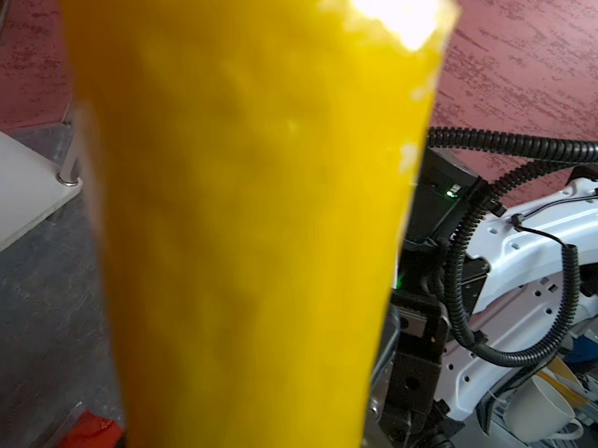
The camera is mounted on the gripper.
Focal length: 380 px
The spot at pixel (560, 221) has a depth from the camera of 0.347 m.
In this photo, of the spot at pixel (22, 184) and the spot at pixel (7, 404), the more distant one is the spot at pixel (22, 184).
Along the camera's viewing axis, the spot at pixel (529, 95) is 0.677 m out.
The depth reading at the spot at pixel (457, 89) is 0.688 m.
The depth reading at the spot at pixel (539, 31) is 0.643 m.
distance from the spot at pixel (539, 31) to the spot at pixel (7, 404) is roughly 0.852 m
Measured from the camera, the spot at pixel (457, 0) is 0.642 m away.
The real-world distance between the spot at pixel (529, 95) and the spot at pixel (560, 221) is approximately 0.421 m.
